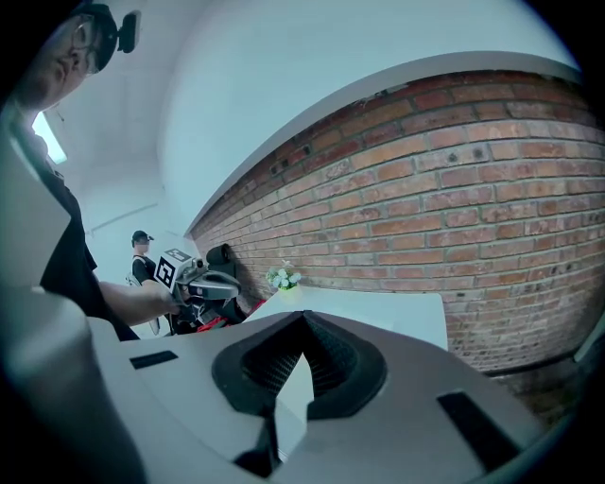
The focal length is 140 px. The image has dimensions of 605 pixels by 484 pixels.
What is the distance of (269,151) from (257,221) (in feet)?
1.399

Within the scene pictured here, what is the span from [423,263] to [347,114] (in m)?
0.562

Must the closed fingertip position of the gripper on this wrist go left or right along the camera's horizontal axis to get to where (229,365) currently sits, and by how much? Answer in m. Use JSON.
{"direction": "left", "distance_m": 0.021}

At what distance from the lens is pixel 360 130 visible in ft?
1.207

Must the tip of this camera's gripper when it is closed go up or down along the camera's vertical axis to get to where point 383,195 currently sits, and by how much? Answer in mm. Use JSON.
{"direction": "up", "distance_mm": 210}

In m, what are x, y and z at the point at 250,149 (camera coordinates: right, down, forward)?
(-0.194, -0.350, 0.461)

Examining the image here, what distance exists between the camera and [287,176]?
0.591 metres

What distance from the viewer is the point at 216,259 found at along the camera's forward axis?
3.925ft

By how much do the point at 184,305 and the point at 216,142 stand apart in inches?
28.43

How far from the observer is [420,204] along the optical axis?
35.9 cm

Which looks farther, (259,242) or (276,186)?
(259,242)

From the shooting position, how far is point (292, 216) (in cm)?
66.8

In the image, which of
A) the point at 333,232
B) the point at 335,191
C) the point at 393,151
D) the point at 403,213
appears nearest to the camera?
the point at 393,151

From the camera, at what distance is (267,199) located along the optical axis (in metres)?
0.721

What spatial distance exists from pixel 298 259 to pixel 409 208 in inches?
22.00

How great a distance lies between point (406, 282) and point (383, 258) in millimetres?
135

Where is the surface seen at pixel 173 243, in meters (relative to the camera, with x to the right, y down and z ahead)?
(-2.172, -0.004, 1.918)

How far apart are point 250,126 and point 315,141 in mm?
246

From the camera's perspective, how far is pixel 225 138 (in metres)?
0.505

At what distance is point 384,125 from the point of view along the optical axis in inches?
12.71

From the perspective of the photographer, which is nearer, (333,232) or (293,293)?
(333,232)

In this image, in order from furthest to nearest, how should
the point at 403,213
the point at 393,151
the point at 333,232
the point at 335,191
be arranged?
the point at 333,232 → the point at 335,191 → the point at 403,213 → the point at 393,151

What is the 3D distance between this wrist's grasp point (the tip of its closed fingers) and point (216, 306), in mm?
310

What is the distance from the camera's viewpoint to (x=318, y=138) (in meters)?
0.452

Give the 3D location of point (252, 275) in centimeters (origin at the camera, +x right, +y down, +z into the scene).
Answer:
(-42.9, 27.3, 116.9)

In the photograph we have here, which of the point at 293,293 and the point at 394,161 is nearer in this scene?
the point at 394,161

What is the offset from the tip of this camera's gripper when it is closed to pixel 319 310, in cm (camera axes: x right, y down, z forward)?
(7.6, 23.9, 48.3)
